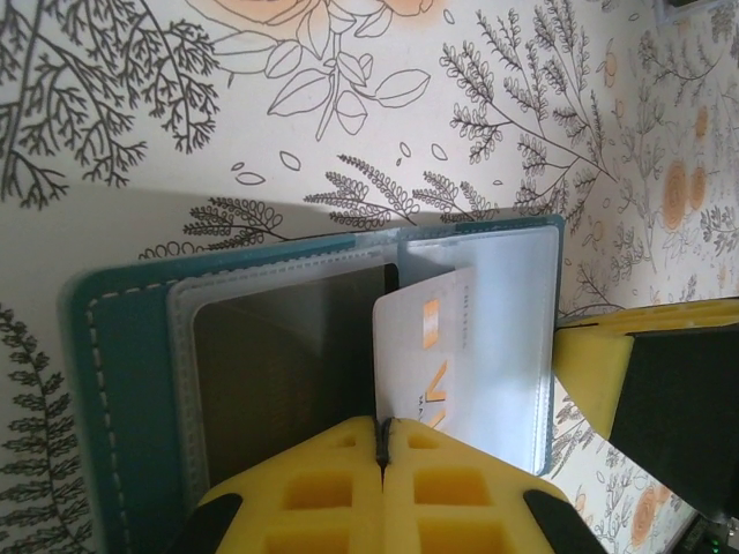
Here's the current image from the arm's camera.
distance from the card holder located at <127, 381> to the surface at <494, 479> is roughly 6 cm
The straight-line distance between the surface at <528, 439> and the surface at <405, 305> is 9 cm.
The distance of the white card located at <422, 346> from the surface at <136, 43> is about 8 cm.
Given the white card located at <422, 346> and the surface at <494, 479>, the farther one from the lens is the white card located at <422, 346>.
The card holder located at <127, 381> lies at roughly 7 cm from the camera.
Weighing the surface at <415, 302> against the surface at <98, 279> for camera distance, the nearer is the surface at <98, 279>.
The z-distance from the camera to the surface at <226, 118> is 9 cm.
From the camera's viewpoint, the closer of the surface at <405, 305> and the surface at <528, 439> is the surface at <405, 305>.
